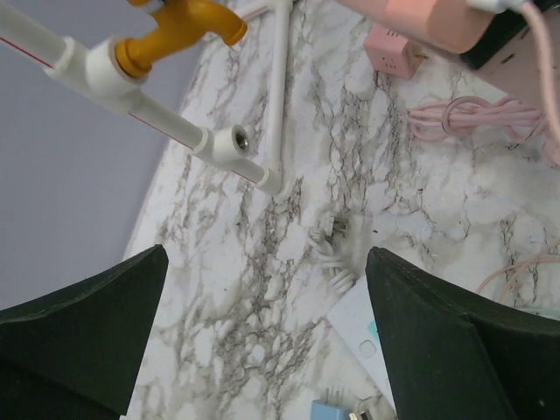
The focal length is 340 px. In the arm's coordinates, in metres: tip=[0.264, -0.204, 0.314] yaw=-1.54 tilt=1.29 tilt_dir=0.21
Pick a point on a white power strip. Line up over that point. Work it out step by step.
White power strip: at (351, 317)
Spot straight below the gripper: (413, 311)
Gap right in the picture ≈ -0.061 m
Gap up in the picture ≈ -0.005 m
Picture right, in the arm's axes = (cos(yaw), sin(yaw)) = (cos(-1.54), sin(-1.54)) = (0.031, -1.000)
Picture up, in the arm's axes = (-sin(yaw), cos(yaw)) = (1.000, 0.031)
Move = gap right × picture right + gap up × picture up = -0.061 × (0.031, -1.000) + (-0.005) × (1.000, 0.031) = (-0.007, 0.061) m
Goal = tip + move = (0.264, -0.204) + (-0.007, 0.061) = (0.257, -0.143) m
Distance to move = √((-0.007)² + 0.061²) = 0.061 m
Already lined up (within 0.02 m)? 0.061 ≥ 0.02, so no
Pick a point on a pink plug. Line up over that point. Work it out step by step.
Pink plug: at (394, 54)
Spot straight below the gripper: (413, 311)
Gap right in the picture ≈ 0.031 m (measured parallel to the ground, though from here the point appears left of the landing spot)
Gap up in the picture ≈ 0.304 m
Picture right, in the arm's axes = (cos(yaw), sin(yaw)) = (cos(-1.54), sin(-1.54)) = (0.031, -1.000)
Picture up, in the arm's axes = (-sin(yaw), cos(yaw)) = (1.000, 0.031)
Move = gap right × picture right + gap up × picture up = 0.031 × (0.031, -1.000) + 0.304 × (1.000, 0.031) = (0.305, -0.022) m
Goal = tip + move = (0.264, -0.204) + (0.305, -0.022) = (0.569, -0.226) m
Distance to move = √(0.305² + (-0.022)²) = 0.306 m
Already lined up (within 0.02 m)? 0.306 ≥ 0.02, so no
